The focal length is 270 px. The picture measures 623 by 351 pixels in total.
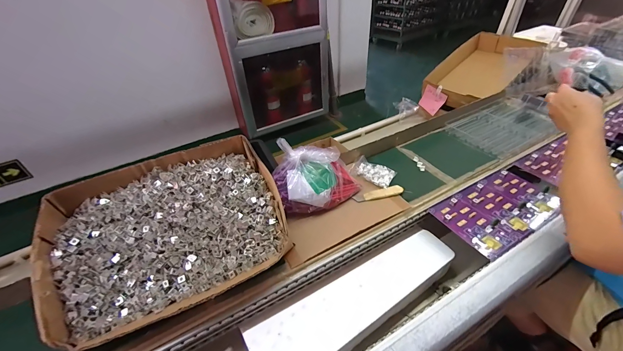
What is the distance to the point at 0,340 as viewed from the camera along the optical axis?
477mm

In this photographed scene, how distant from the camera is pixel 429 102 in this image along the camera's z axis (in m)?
1.012

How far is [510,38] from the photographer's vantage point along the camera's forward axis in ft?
3.558

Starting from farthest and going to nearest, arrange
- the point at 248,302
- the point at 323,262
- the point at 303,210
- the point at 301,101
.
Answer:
1. the point at 301,101
2. the point at 303,210
3. the point at 323,262
4. the point at 248,302

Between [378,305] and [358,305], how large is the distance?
3.4cm

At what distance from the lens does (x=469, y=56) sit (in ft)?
3.699

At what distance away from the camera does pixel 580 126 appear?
486 millimetres

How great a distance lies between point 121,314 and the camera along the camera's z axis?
42.5 cm

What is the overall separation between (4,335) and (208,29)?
67.16 inches

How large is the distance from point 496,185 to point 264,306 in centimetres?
56.7

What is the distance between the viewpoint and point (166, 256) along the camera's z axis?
464 mm

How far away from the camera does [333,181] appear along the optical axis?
555 mm

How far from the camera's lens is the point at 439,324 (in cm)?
39.2

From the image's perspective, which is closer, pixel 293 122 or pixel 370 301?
pixel 370 301

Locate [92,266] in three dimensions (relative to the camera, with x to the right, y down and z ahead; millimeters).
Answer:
(-371, 154, 456)

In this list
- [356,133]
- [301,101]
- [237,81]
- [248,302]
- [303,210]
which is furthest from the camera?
[301,101]

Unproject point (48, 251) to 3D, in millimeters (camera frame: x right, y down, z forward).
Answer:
(-440, 127, 452)

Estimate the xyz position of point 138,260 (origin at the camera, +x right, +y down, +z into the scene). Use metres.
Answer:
(-0.298, 0.146, 0.465)

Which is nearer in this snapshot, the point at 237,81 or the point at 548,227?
the point at 548,227

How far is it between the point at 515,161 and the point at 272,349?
27.45 inches

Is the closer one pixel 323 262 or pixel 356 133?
pixel 323 262

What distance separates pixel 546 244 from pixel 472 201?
0.142 metres

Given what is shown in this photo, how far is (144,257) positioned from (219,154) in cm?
23.7
